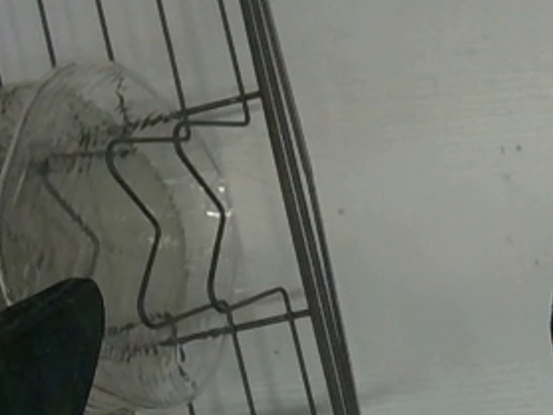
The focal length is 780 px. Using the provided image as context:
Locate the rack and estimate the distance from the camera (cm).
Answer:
[283, 183], 40.0 cm

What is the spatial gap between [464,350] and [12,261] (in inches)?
8.57

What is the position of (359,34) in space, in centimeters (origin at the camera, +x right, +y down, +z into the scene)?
(4.3, -8.8, 39.6)

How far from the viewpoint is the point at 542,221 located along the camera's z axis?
37.9 cm

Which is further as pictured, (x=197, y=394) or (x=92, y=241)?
(x=197, y=394)

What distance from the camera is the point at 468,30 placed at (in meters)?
0.386

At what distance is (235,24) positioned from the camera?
407mm

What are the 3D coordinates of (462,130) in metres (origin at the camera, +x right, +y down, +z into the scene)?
(0.094, -0.039, 0.386)

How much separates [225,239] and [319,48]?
109mm

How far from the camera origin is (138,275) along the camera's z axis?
1.249ft

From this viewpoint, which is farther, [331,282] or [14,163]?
[331,282]

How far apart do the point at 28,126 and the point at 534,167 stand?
23.5cm

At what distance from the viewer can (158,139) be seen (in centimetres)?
41.4

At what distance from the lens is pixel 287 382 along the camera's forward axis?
1.314ft

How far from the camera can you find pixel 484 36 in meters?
0.385

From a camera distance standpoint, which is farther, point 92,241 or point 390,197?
point 390,197

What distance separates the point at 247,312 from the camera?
0.403 metres

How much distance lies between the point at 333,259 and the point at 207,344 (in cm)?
7.9
